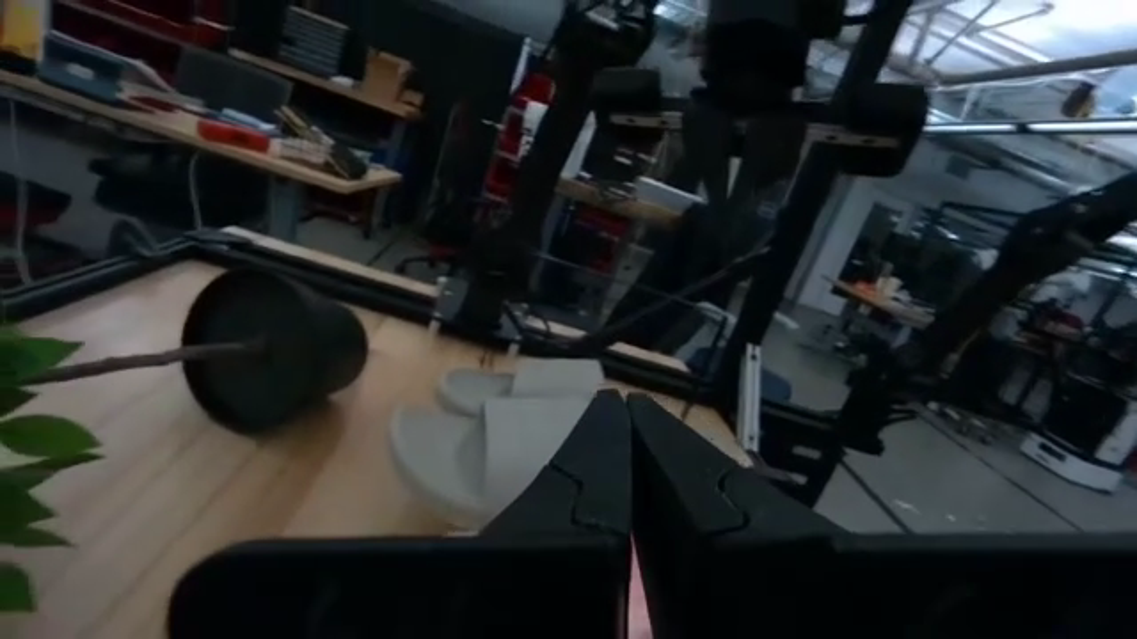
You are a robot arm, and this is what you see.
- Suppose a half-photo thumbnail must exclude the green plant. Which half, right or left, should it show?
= right
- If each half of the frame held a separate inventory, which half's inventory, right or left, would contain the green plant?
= left
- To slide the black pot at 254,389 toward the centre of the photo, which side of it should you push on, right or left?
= left
